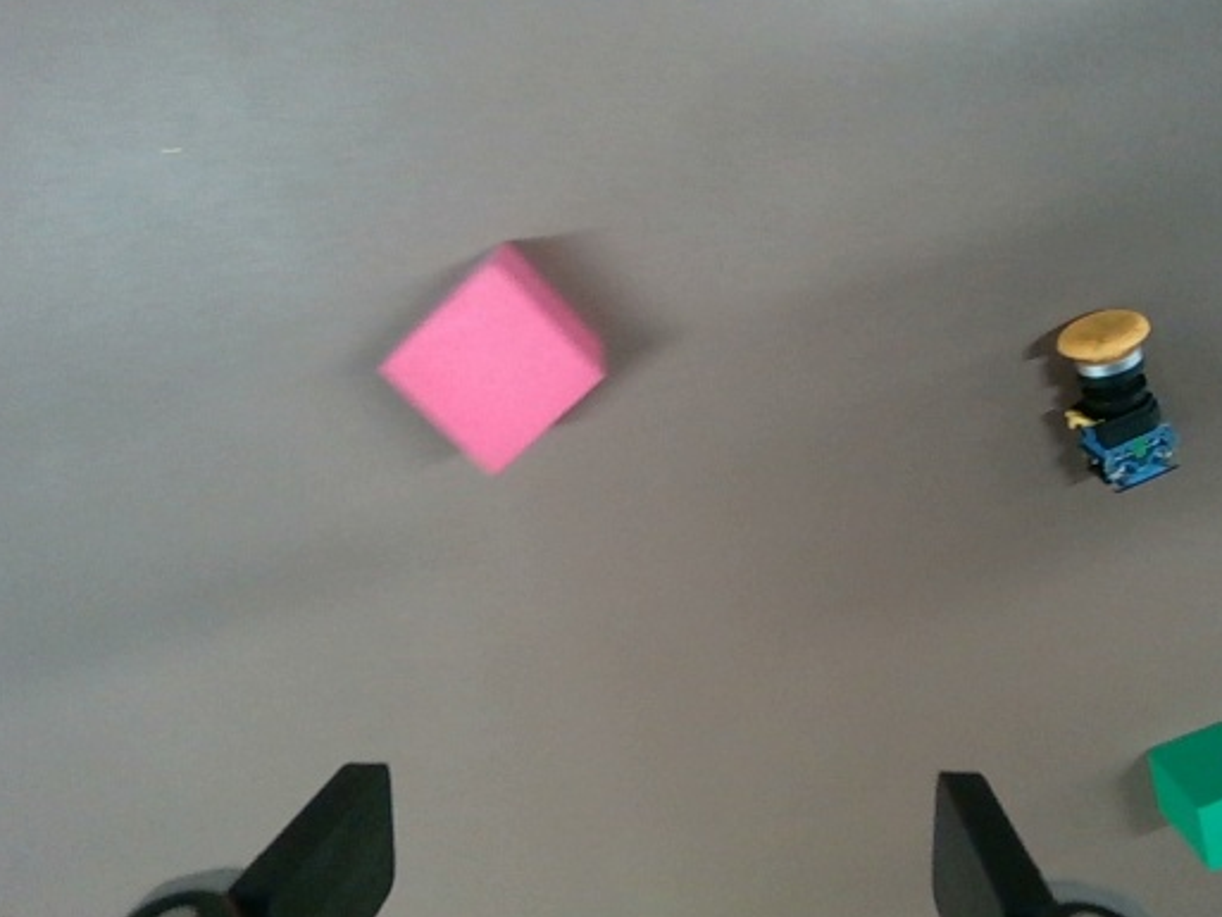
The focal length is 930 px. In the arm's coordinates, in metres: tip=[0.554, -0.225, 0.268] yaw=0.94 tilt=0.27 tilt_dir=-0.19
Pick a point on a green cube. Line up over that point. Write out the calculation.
Green cube: at (1220, 791)
Spot straight below the gripper: (625, 416)
Gap right in the picture ≈ 0.308 m
Gap up in the picture ≈ -0.217 m
Picture right, in the arm's axes = (cos(yaw), sin(yaw)) = (cos(0.94), sin(0.94)) = (0.590, 0.808)
Picture up, in the arm's axes = (-sin(yaw), cos(yaw)) = (-0.808, 0.590)
Move = gap right · picture right + gap up · picture up = 0.308 · (0.590, 0.808) + (-0.217) · (-0.808, 0.590) = (0.357, 0.121) m
New position = tip + move = (0.554, -0.225) + (0.357, 0.121) = (0.911, -0.104) m
Distance to move = √(0.357² + 0.121²) = 0.377 m
Lined up already (within 0.02 m)? 0.377 ≥ 0.02, so no
